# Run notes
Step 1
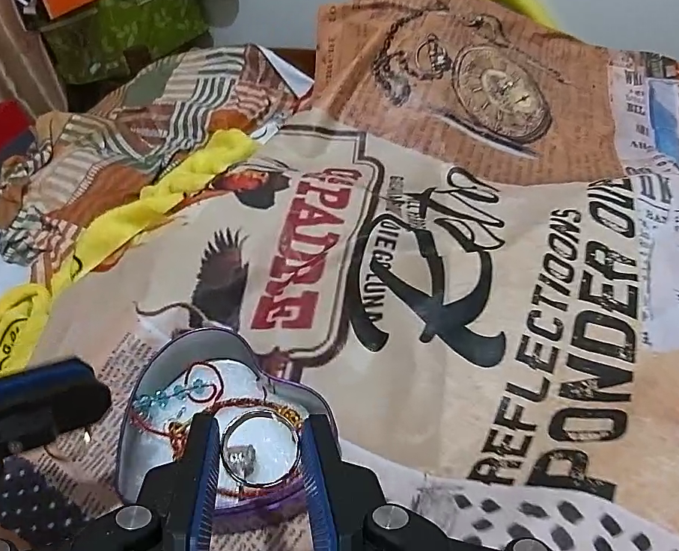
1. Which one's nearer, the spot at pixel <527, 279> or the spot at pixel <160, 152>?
The spot at pixel <527, 279>.
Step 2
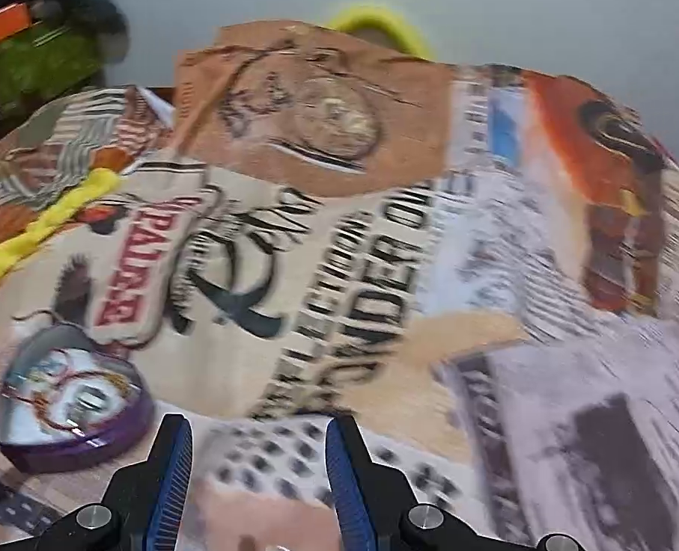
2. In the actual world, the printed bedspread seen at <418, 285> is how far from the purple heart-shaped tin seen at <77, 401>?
244 millimeters.
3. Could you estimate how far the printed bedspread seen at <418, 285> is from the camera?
335 millimeters.
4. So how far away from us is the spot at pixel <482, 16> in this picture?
1163 millimeters.
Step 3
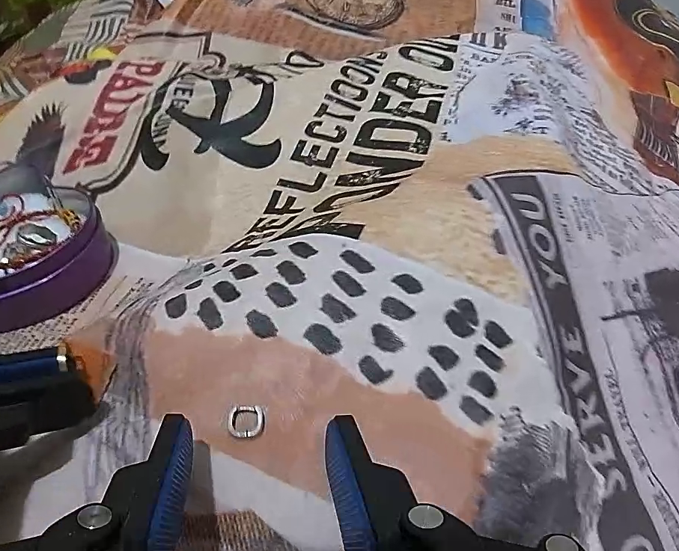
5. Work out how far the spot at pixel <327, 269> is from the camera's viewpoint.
158 millimeters.
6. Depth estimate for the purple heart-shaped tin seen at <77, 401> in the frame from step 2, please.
238 millimeters.
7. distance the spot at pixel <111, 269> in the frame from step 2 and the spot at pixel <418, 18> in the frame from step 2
1246 millimeters.
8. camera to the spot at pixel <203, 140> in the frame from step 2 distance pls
543 millimeters.
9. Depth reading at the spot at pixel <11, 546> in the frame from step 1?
54 millimeters.
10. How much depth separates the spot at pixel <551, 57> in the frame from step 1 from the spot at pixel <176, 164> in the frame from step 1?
222 millimeters.
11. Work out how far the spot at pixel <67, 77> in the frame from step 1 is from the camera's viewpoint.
1408 millimeters.
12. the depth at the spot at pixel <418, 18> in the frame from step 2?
1222 millimeters.
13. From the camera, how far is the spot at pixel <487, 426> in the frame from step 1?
214 millimeters.
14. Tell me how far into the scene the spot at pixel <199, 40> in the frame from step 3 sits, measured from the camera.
448 millimeters.
